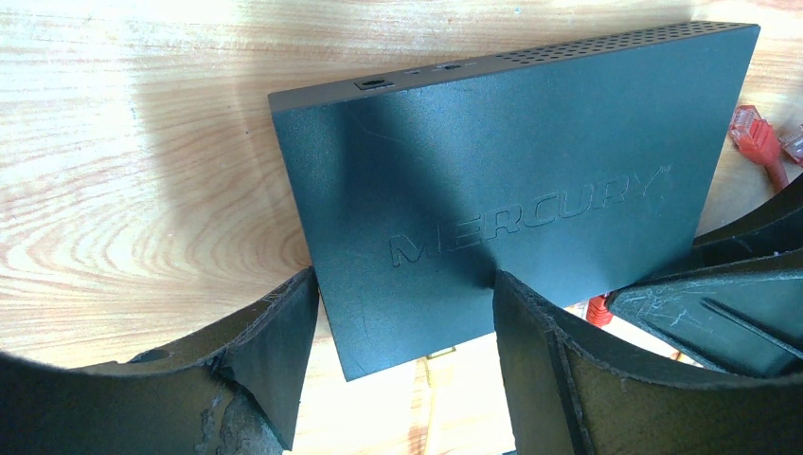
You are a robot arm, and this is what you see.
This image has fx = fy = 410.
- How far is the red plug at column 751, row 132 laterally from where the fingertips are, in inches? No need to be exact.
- right 6 in
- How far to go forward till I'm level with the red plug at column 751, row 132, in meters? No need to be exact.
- 0.07 m
